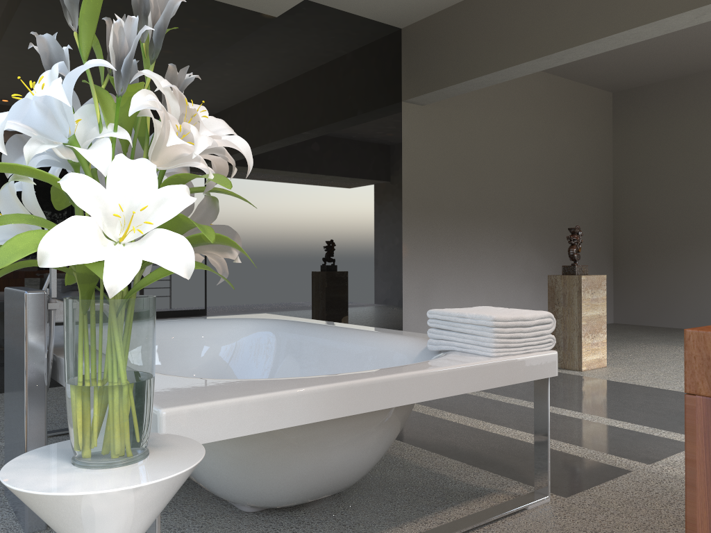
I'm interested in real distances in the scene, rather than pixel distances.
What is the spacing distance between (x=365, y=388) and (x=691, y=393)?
85cm

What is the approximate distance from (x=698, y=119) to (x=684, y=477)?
6.14 meters

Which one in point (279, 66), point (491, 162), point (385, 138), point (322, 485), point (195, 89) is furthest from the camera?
point (491, 162)

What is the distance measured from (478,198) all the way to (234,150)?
2.80 metres

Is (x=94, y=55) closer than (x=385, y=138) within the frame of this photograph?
Yes

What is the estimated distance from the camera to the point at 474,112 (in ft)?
21.0

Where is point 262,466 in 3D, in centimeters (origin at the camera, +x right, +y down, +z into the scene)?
(-26, 58, 173)

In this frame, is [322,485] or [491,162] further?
[491,162]

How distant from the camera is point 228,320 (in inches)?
127

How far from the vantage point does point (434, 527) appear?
185 cm

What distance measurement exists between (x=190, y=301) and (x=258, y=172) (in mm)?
1146

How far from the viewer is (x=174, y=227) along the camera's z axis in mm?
998

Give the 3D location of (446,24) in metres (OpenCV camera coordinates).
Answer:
(0.79, -2.04, 5.34)

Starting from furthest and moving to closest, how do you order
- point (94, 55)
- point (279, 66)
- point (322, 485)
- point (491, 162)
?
point (491, 162), point (279, 66), point (94, 55), point (322, 485)

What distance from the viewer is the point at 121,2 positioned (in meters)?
4.23

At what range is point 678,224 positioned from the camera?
289 inches

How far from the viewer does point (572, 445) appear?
8.77 feet

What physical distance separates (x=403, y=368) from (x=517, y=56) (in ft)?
12.3

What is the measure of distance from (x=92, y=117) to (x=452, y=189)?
544cm

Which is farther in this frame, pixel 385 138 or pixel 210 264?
pixel 385 138

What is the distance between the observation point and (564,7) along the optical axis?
174 inches

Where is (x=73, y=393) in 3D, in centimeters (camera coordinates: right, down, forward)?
(-43, 21, 95)

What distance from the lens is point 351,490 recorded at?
7.06 ft
